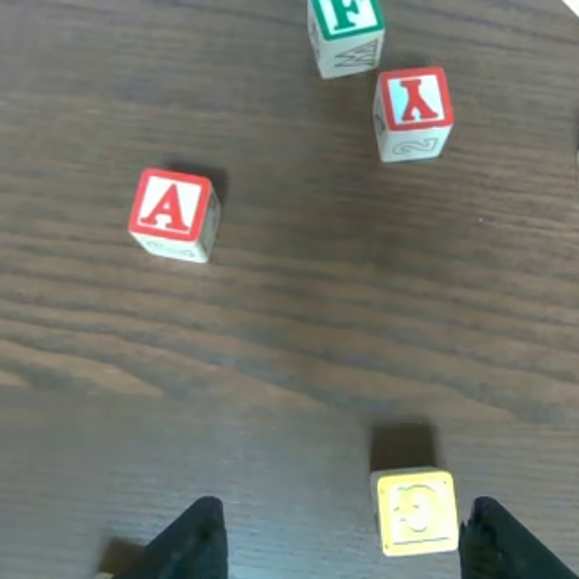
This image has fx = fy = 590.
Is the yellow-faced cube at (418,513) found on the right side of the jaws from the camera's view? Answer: Yes
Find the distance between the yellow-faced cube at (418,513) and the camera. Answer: 228 mm
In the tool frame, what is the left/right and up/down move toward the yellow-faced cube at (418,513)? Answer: Right: 31 mm, down: 95 mm
